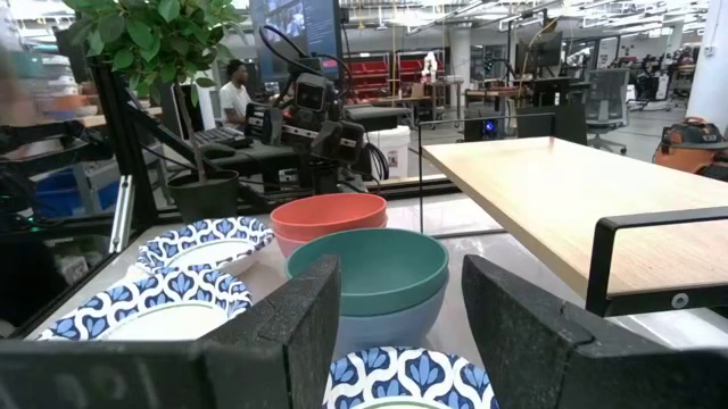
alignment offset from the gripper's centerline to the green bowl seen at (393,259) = 2.0cm to the right and 14.0cm down
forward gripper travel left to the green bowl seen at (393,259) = 25.9cm
